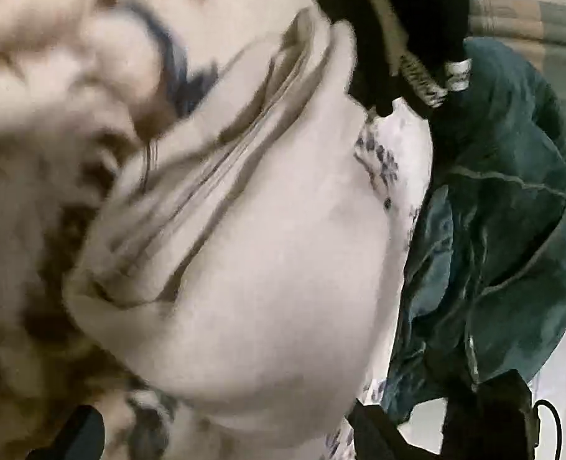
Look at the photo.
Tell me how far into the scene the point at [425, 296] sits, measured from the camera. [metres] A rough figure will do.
About 0.59 metres.
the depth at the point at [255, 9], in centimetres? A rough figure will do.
About 20 centimetres.
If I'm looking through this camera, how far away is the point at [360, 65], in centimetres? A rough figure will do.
About 32 centimetres.
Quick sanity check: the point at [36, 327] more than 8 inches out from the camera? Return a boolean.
False
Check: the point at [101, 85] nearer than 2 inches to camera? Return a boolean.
False
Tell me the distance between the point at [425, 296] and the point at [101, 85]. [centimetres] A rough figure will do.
About 57 centimetres.
